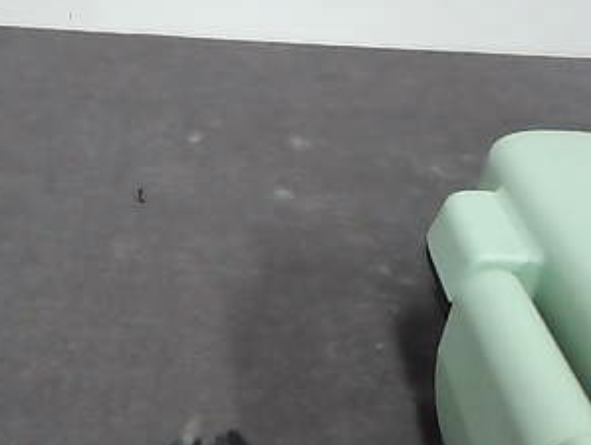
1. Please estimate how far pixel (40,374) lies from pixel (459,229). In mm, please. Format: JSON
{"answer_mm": 162}
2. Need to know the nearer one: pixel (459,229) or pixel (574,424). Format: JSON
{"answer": "pixel (574,424)"}
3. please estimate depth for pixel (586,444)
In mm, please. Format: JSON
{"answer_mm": 217}
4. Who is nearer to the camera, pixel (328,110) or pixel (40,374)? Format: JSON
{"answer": "pixel (40,374)"}
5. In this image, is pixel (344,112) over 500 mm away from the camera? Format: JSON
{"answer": true}
